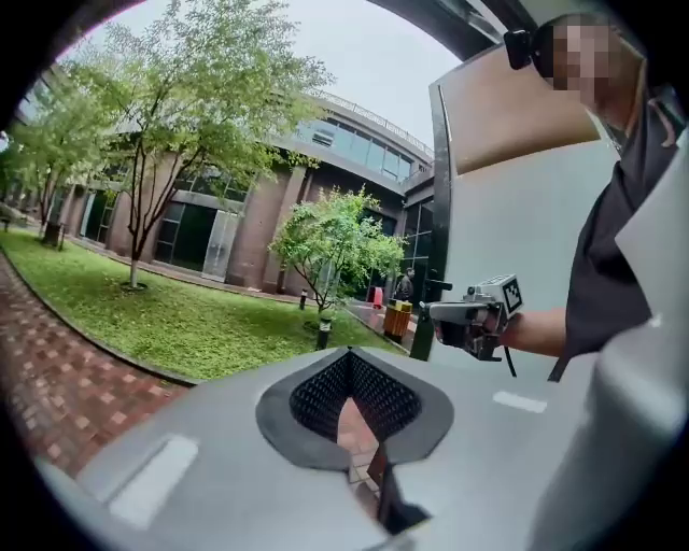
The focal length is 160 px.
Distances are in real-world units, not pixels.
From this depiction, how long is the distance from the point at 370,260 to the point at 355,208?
103.4cm

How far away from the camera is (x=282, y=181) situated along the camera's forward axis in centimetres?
579.3

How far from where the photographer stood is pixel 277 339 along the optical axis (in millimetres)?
2183

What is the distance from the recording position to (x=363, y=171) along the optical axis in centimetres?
641.7

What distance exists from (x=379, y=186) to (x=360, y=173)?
108.6 centimetres

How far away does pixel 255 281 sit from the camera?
5487 millimetres

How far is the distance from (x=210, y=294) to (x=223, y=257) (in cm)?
235.1

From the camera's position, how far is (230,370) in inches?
48.17

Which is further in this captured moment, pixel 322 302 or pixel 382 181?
pixel 382 181

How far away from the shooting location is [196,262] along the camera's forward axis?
15.501ft

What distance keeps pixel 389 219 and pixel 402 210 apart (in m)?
0.898

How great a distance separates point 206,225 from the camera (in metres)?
4.838

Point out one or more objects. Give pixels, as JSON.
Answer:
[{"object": "grey panel", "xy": [516, 237]}]

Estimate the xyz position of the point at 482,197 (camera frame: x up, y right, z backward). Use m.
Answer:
(0.264, 0.476, -0.440)

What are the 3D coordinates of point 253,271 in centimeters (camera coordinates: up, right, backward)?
(4.0, -340.6, -546.7)

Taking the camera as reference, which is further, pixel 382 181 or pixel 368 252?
pixel 382 181

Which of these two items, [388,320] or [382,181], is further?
[382,181]

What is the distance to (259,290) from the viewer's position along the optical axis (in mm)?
5525
